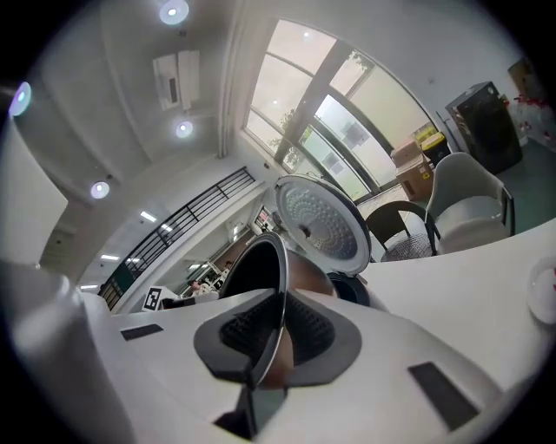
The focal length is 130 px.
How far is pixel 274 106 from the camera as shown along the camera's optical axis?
10.608 ft

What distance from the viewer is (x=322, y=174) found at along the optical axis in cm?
387.5

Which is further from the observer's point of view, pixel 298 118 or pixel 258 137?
pixel 258 137

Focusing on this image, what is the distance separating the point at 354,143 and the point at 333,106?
1.04 metres

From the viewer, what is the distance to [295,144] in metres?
3.74

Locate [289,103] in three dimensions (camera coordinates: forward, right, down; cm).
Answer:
(290.6, 24.3, -337.9)

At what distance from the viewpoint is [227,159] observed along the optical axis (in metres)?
5.41

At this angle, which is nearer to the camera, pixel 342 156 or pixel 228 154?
pixel 342 156

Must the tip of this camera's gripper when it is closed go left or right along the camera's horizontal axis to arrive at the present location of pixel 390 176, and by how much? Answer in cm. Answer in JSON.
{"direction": "right", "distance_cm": 266.4}

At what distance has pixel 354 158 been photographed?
115.65 inches

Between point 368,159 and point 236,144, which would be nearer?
point 368,159

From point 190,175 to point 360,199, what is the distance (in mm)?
6340

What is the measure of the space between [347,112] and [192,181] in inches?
224.05

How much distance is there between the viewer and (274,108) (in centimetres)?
328.9

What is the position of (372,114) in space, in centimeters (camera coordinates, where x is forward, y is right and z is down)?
(196.2, 191.8, -232.2)

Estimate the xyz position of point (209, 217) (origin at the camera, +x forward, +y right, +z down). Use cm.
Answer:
(441.9, -255.7, -28.0)

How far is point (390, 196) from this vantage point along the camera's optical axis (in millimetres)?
2538

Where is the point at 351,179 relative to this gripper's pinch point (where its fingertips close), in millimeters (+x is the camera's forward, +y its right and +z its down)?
(3280, 2003, -1360)

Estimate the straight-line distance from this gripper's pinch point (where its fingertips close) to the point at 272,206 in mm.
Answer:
6478

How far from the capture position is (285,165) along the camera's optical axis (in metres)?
4.68

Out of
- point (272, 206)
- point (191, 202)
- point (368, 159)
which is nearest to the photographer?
point (368, 159)

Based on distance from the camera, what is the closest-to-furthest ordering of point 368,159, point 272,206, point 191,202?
point 368,159 → point 191,202 → point 272,206

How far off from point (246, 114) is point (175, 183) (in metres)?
3.84

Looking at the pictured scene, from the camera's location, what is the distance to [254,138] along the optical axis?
4549 millimetres

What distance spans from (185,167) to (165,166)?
2.740 ft

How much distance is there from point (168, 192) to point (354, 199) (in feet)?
21.95
